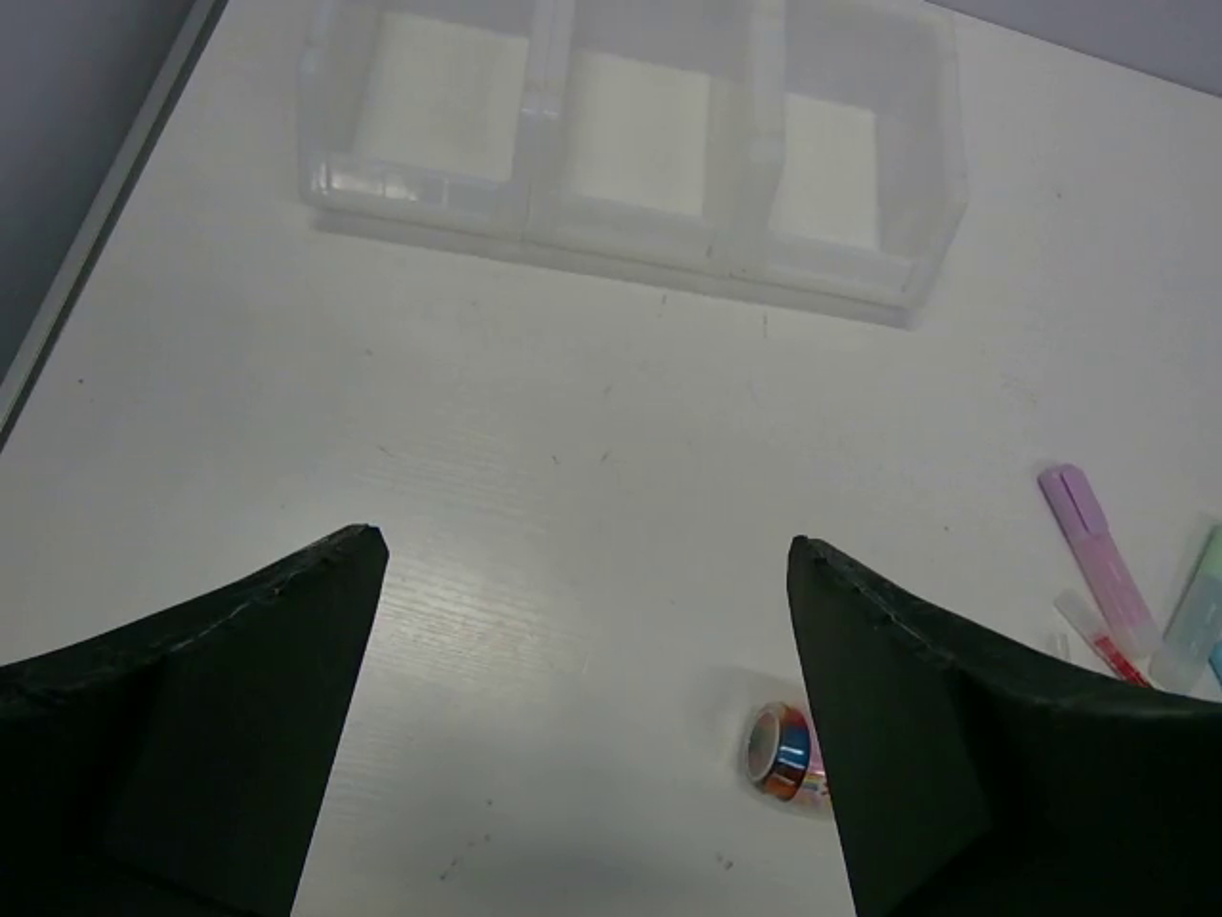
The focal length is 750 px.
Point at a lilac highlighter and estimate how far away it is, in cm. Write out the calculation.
Pixel: (1072, 497)
Endpoints: (1056, 466), (1147, 655)
Size in the image = sqrt((1147 - 1056)**2 + (655 - 466)**2) = 210 px
Actual size ~ 12.0 cm
Distance from the camera = focal length * actual size / size in the image = 750 * 12.0 / 210 = 42.9 cm
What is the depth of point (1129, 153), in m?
0.554
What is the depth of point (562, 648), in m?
0.380
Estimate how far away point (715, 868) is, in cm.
36.1
